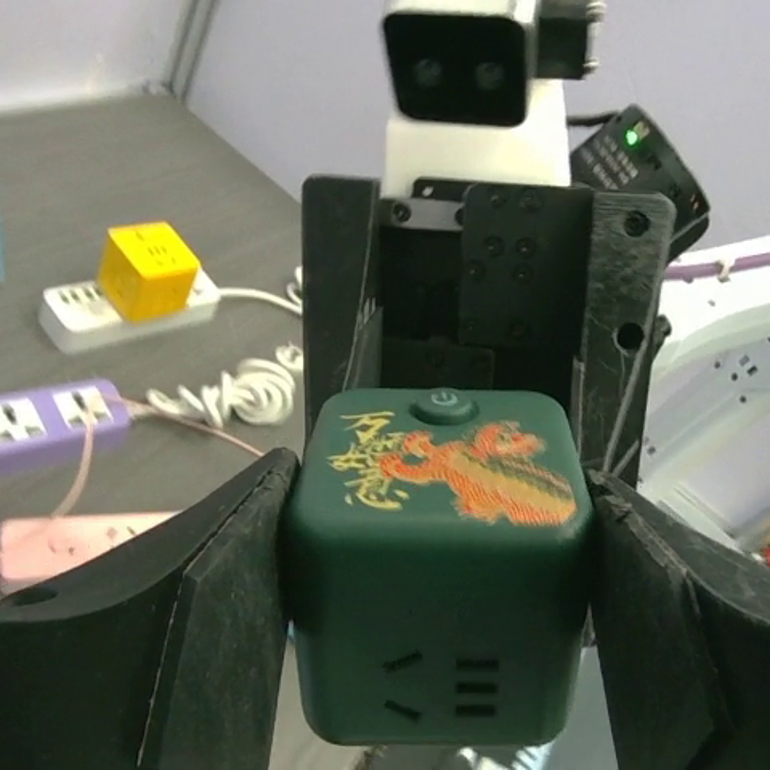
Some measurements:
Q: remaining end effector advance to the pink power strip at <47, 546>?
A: Approx. 5.3 in.
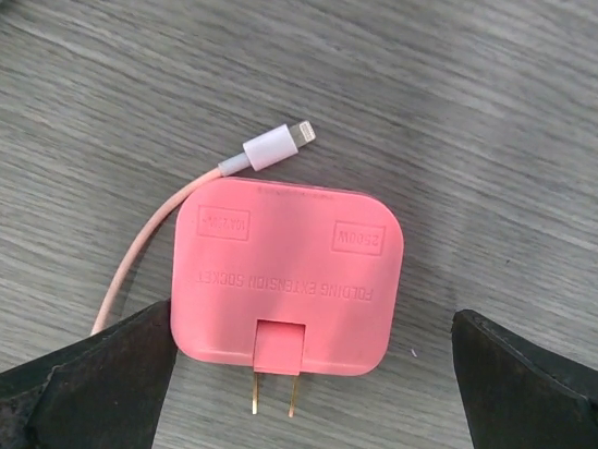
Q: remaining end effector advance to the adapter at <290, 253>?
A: Approx. 0.2 in.
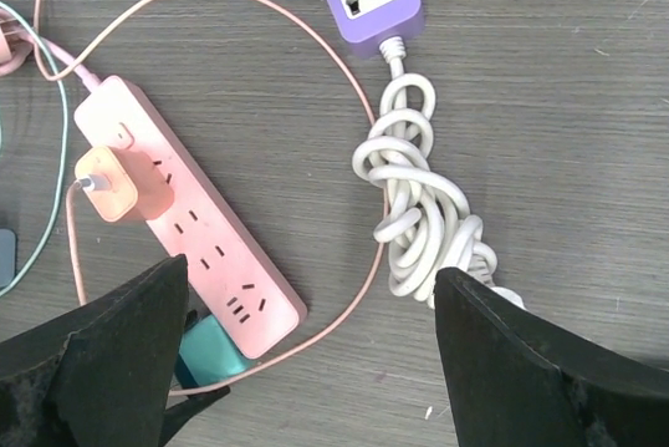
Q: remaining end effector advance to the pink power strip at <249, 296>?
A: Approx. 3.4 in.
